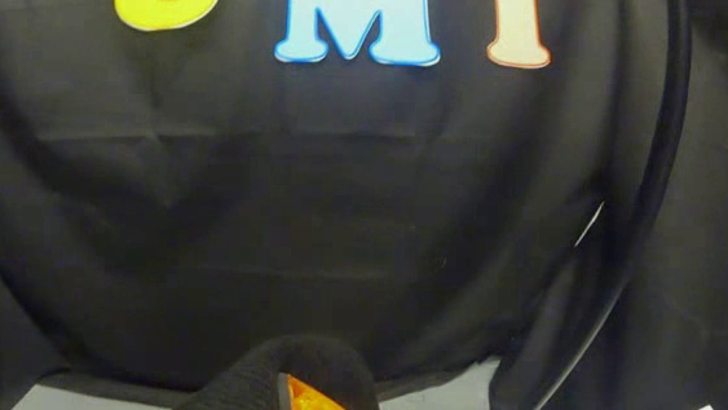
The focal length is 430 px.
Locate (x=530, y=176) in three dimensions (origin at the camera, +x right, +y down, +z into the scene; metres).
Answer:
(0.392, -0.072, 0.907)

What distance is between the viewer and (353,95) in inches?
31.34

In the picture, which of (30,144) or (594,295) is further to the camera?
(594,295)

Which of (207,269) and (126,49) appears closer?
(126,49)

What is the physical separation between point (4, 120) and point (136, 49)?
37.8 cm

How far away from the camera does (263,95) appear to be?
30.22 inches

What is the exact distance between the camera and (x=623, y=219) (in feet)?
2.58

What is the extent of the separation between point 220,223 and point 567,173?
0.79 metres

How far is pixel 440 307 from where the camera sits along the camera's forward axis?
1047mm

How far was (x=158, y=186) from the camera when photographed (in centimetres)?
77.3

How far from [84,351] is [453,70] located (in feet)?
4.07

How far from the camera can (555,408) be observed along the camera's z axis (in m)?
0.90

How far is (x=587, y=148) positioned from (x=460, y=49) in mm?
383

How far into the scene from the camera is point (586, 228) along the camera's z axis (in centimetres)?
97.3

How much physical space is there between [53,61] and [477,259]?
43.99 inches

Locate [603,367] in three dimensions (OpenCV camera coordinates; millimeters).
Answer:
(585, 416, 780)

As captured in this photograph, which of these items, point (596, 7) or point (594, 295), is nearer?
point (596, 7)

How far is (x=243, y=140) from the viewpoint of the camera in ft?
2.57

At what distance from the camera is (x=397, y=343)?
106.4 cm

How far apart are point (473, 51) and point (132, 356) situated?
119.7cm

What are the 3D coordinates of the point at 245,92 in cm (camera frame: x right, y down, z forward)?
(-22.6, -25.2, 76.0)
